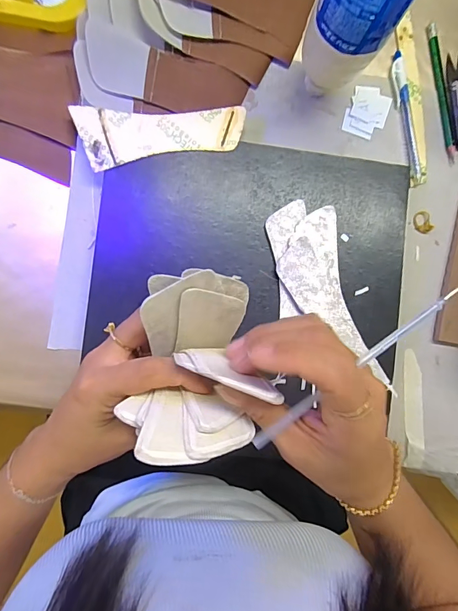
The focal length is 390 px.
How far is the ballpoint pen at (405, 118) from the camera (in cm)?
41.3
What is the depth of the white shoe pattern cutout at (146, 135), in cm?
37.7
